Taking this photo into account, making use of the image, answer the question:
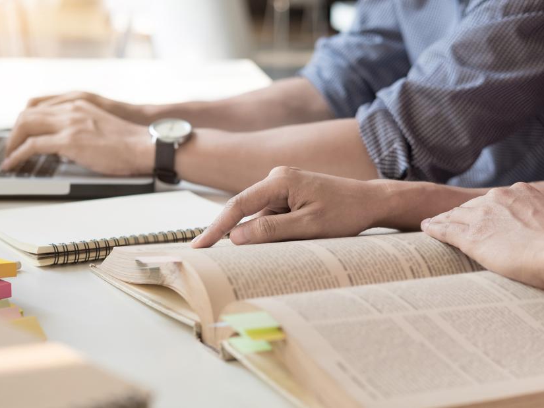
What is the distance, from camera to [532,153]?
3.63ft

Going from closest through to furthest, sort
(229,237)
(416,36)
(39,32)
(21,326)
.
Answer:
(21,326) < (229,237) < (416,36) < (39,32)

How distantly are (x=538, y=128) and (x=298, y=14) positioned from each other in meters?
7.31

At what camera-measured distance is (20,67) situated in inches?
71.1

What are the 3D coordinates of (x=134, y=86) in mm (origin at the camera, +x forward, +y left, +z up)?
(1653, 301, 259)

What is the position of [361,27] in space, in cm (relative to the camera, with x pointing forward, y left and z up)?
(140, -17, 33)

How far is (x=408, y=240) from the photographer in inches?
25.9

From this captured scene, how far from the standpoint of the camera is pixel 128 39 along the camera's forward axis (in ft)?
12.4

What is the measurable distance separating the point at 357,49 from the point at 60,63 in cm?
86

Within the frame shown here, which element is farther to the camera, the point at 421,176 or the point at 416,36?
the point at 416,36

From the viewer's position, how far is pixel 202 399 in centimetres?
47

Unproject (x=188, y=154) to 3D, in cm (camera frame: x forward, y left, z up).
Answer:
(98, 11, 6)

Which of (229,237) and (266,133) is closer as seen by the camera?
(229,237)

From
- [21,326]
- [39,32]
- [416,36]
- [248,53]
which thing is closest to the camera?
[21,326]

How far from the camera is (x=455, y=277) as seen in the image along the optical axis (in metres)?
0.57

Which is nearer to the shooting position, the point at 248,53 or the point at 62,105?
the point at 62,105

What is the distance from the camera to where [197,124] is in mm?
1224

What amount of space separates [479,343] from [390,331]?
56mm

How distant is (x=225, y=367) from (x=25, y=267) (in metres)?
0.28

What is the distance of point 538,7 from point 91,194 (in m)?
0.61

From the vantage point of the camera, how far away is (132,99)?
4.96 feet

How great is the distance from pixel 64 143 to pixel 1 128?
0.35m

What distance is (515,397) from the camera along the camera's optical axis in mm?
426
